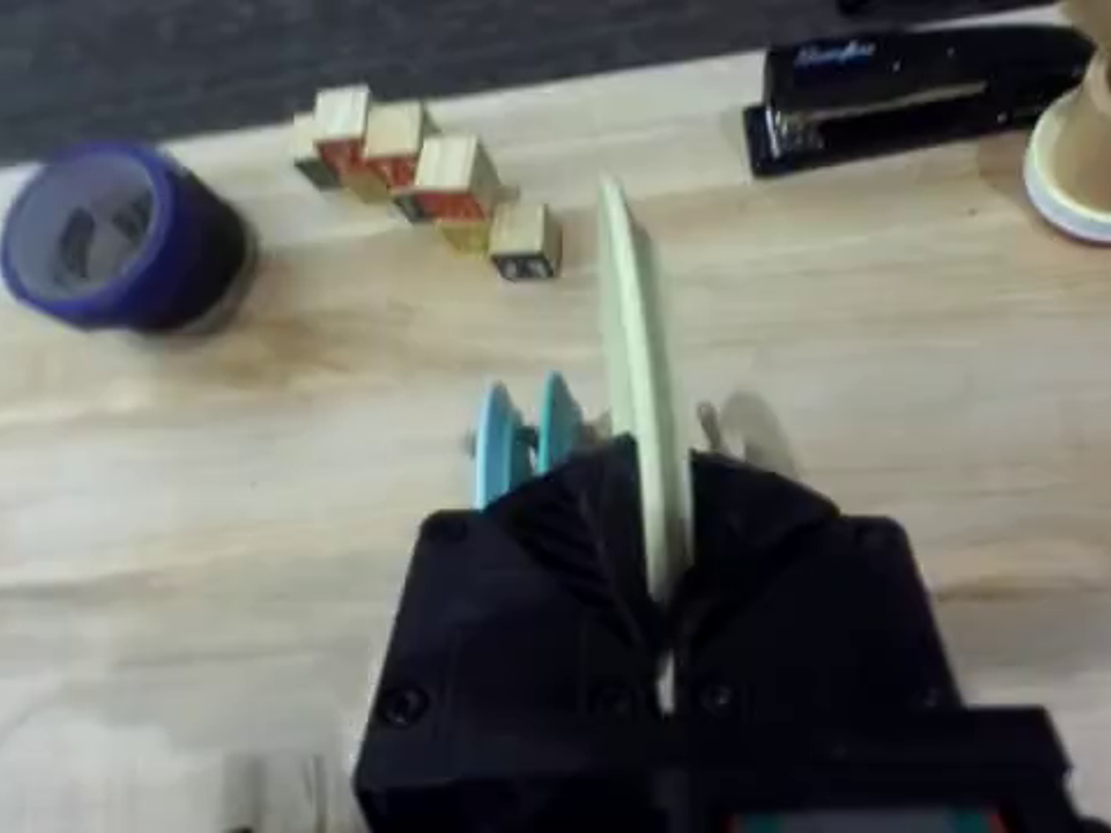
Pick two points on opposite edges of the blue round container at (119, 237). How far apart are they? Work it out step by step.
Real span ≈ 9.5 cm
Edges: (88, 326), (166, 156)
Span in pixels = √((166 − 88)² + (326 − 156)²) = 187 px
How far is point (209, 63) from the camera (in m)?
1.16
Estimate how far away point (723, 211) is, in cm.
45.9
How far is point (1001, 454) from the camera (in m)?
0.39
